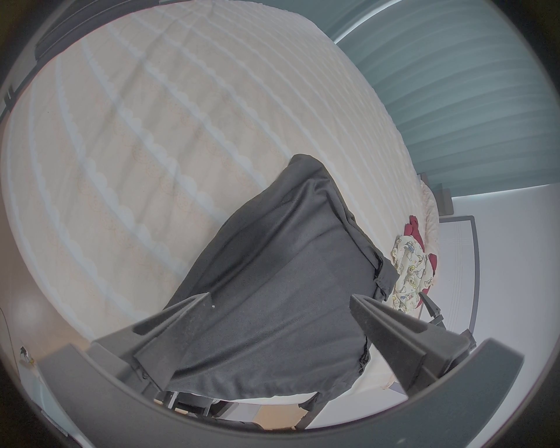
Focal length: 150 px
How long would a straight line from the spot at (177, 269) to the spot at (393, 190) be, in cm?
68.6 centimeters
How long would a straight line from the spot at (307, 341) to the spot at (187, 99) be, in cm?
43.7 centimeters
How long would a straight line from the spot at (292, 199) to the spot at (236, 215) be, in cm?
9.5 centimeters
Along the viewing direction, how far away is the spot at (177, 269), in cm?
14.7 centimeters
